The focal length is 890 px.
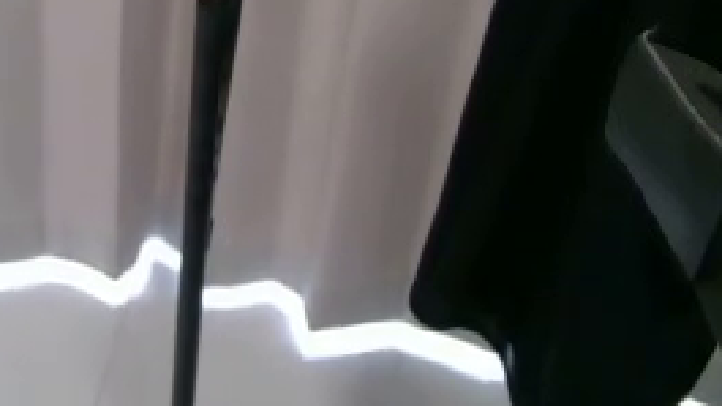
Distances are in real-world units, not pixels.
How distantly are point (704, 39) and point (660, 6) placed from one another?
42mm

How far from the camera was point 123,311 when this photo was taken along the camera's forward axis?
4.586ft

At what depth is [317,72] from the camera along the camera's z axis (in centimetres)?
134.1

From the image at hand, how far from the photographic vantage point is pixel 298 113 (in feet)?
4.555

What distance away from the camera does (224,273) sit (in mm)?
1503

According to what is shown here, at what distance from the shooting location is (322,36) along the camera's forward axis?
4.269ft

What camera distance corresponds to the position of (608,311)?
0.789m

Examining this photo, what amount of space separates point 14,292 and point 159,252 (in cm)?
25.0

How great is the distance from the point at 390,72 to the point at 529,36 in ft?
1.594

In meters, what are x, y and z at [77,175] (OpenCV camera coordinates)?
(-0.457, -0.040, 1.391)

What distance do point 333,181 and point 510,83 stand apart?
22.82 inches

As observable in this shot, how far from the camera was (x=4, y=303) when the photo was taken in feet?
4.433

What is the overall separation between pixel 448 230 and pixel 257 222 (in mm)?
619

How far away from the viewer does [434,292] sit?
0.979 metres

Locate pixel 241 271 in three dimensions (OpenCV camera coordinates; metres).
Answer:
(-0.205, 0.116, 1.515)

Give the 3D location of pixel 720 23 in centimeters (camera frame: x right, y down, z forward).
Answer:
(24.5, -12.6, 65.1)

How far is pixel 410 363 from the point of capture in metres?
1.460

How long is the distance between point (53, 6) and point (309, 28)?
38.0 centimetres
